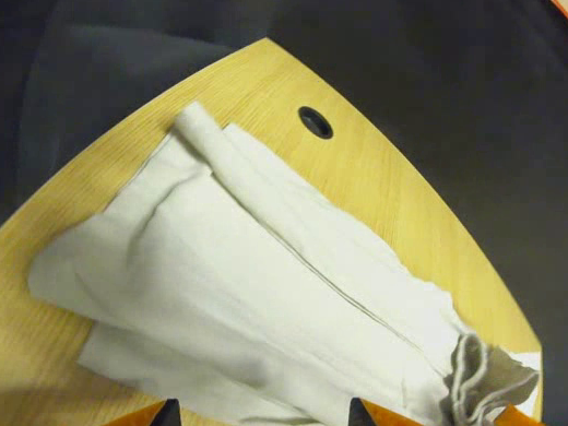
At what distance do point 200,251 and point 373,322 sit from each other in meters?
0.20

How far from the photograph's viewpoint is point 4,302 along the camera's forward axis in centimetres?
15.2

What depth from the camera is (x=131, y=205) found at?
23.5 centimetres

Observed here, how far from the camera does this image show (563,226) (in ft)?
1.76

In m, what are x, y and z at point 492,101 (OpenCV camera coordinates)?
(0.328, -0.218, 0.462)

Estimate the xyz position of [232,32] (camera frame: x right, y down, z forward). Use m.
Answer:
(-0.077, -0.341, 0.498)

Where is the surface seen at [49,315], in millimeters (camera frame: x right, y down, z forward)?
(-139, 63, 165)

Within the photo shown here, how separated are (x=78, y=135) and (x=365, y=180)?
0.47 meters

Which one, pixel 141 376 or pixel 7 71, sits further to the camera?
pixel 7 71

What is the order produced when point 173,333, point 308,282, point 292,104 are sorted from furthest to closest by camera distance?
point 292,104 > point 308,282 > point 173,333

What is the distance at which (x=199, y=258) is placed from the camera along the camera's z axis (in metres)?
0.24

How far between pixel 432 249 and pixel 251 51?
453 mm

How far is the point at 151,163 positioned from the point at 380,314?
281mm

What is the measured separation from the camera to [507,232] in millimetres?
633

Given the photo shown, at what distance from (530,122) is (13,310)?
673mm

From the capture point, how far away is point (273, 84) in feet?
1.57

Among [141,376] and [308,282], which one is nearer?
[141,376]

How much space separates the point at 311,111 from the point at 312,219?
0.23 meters

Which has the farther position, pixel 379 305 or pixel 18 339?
pixel 379 305

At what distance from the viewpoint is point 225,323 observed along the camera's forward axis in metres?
0.23

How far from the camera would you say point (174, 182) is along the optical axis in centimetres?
27.3

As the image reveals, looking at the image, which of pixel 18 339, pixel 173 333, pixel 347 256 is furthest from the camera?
pixel 347 256

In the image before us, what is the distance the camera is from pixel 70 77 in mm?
409
